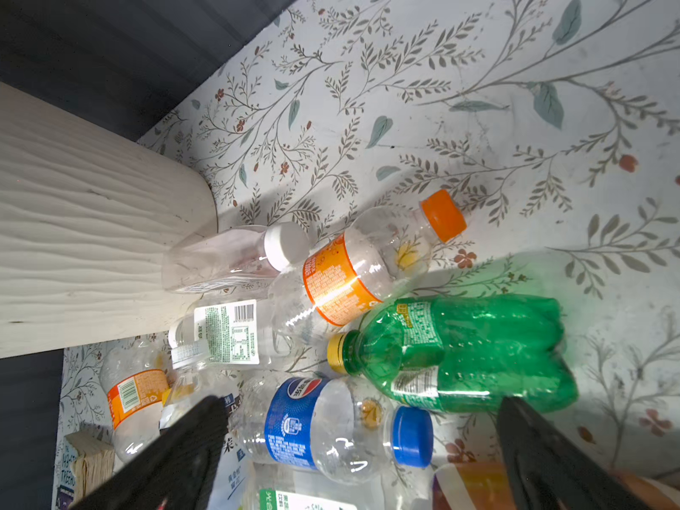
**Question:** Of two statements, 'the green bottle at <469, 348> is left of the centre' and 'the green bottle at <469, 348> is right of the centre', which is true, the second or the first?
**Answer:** the second

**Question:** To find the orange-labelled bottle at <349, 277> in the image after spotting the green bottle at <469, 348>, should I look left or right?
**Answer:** left

